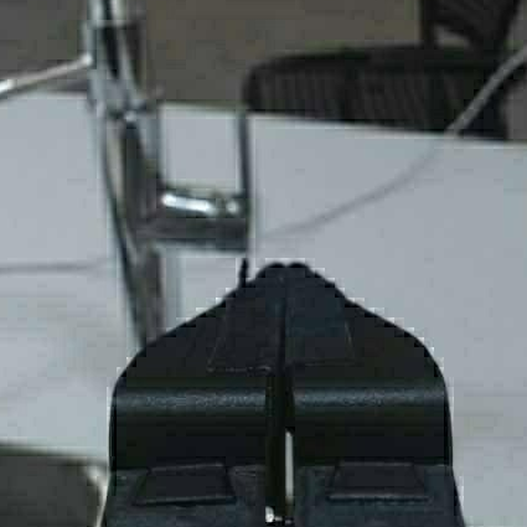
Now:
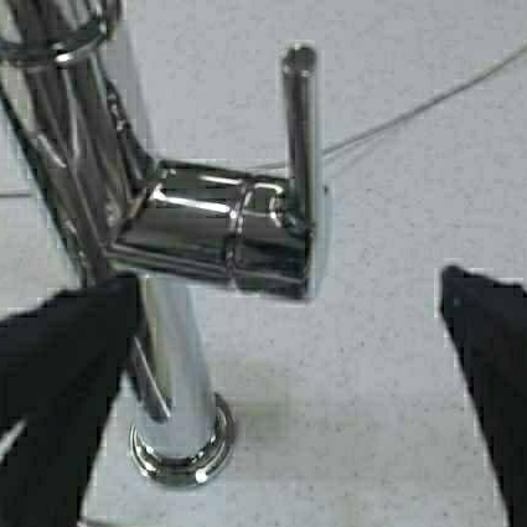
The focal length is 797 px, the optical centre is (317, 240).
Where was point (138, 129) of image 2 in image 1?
[159, 162]
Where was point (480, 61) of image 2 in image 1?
[376, 184]
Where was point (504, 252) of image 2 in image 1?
[389, 298]
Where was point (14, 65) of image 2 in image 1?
[106, 120]
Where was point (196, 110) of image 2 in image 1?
hidden
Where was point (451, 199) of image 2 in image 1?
[354, 267]
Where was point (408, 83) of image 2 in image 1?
[325, 199]
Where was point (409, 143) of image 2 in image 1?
[325, 235]
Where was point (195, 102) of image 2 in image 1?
hidden
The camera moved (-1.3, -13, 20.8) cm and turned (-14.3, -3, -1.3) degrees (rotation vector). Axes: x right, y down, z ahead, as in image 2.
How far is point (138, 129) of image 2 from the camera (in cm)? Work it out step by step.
Same point in image 1: (159, 162)
Lens distortion: small
With the camera's turn undone = (159, 162) rotated by (14.3, 3, 1.3) degrees = (198, -50)
Parallax in y = -50 - 129 = -179 px
Pixels from centre = -50 - 240 = -290 px
Depth = (focal length * move down - pixels from centre * move ahead) / parallax = (797 * (-13) - (-290) * 20.8) / (-179) = (-10361 - (-6032)) / (-179) = -4329 / (-179) = 24.2 cm
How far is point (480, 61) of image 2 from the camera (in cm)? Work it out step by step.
Same point in image 1: (376, 184)
Lens distortion: small
With the camera's turn undone = (376, 184) rotated by (14.3, 3, 1.3) degrees = (426, -23)
Parallax in y = -23 - 61 = -84 px
Pixels from centre = -23 - 240 = -263 px
Depth = (focal length * move down - pixels from centre * move ahead) / parallax = (797 * (-13) - (-263) * 20.8) / (-84) = (-10361 - (-5470.4)) / (-84) = -4890.6 / (-84) = 58.2 cm
